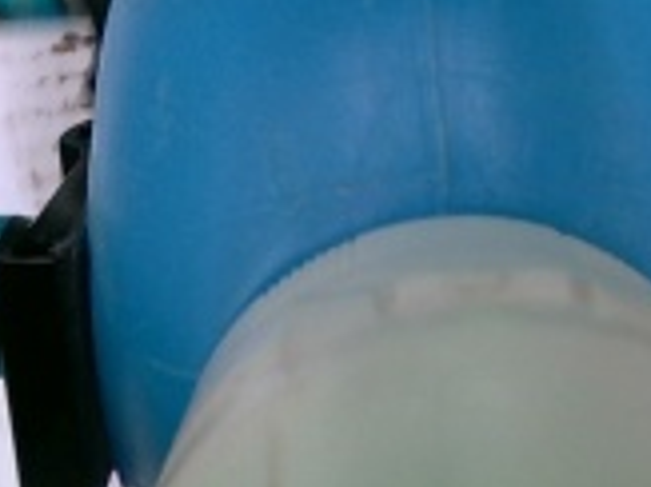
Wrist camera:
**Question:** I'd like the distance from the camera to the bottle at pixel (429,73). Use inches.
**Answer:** around 3.2 in

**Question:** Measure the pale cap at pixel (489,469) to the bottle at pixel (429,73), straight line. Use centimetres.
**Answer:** around 3.8 cm

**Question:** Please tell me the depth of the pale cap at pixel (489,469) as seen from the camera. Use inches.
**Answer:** around 2.4 in

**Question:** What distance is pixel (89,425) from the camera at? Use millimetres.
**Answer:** around 100 mm

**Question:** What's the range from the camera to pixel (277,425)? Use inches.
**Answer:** around 2.5 in

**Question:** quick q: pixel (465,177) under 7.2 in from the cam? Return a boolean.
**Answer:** true

